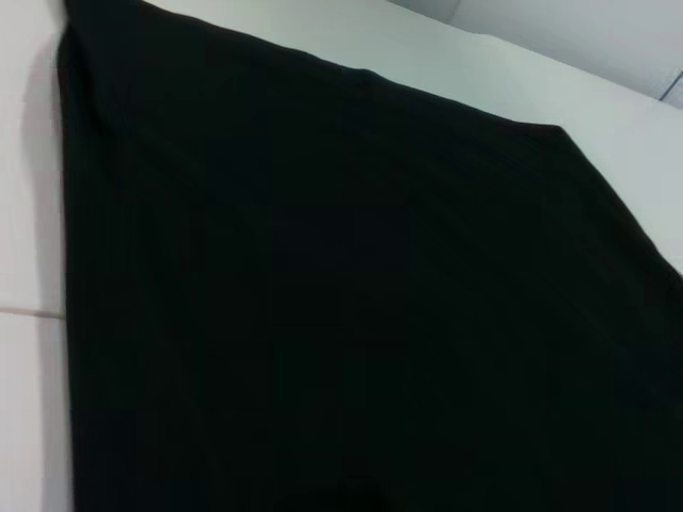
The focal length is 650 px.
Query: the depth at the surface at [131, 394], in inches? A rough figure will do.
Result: Somewhere near 10 inches.
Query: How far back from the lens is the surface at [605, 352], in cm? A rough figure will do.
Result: About 42 centimetres.
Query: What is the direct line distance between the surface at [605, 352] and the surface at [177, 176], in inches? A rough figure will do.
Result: The distance is about 11 inches.
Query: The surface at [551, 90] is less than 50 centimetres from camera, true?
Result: nope
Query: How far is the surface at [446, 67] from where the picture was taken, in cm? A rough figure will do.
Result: Around 71 centimetres.
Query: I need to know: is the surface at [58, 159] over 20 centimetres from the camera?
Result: yep
